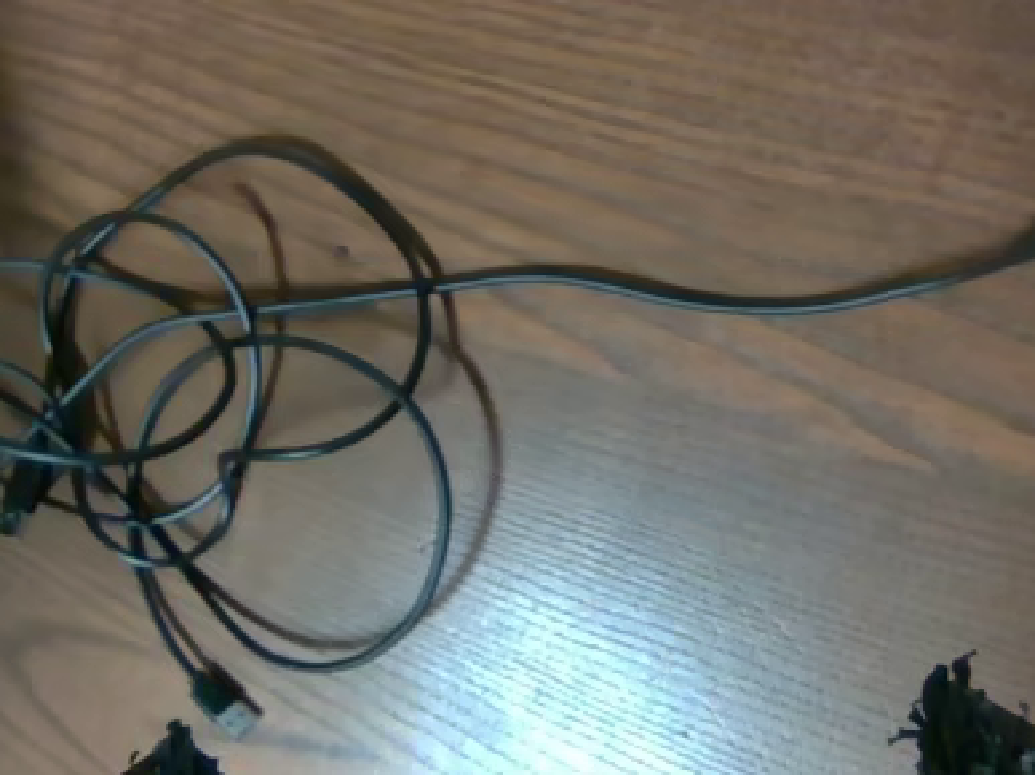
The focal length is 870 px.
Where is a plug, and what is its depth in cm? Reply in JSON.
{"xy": [215, 690], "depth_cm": 39.1}
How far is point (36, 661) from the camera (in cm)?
43.0
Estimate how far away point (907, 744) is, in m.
0.291
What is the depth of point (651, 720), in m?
0.322
